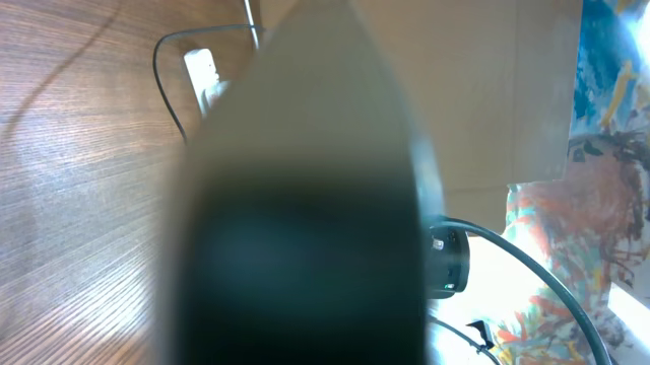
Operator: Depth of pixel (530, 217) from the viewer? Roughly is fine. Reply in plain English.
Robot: Pixel (530, 217) is at a depth of 2409 millimetres.
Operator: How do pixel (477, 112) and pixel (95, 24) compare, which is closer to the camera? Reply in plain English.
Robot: Of pixel (477, 112) and pixel (95, 24), the shallower in depth is pixel (95, 24).
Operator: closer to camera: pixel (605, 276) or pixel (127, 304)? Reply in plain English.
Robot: Between pixel (127, 304) and pixel (605, 276), the nearer to the camera turns out to be pixel (127, 304).
